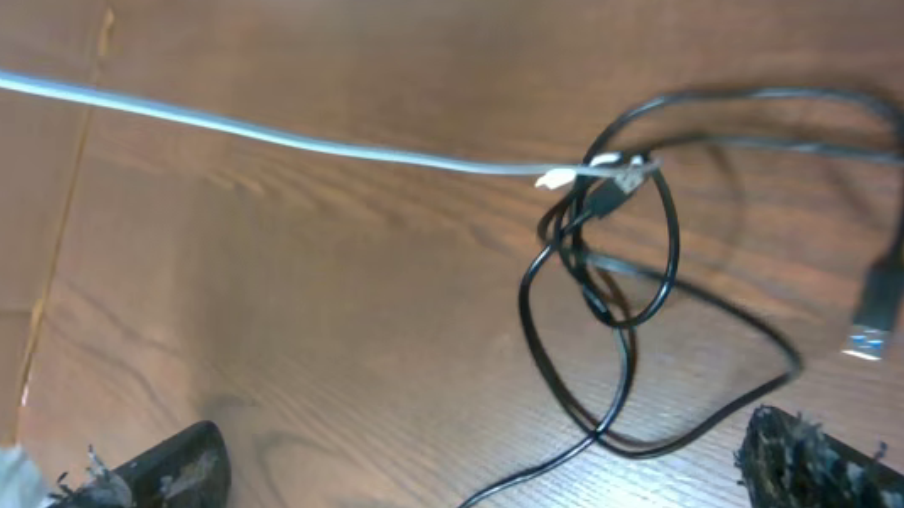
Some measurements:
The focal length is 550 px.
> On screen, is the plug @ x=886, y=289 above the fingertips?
yes
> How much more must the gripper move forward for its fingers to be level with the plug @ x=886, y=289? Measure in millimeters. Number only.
141
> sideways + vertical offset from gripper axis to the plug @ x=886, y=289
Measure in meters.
0.180 right; 0.032 down
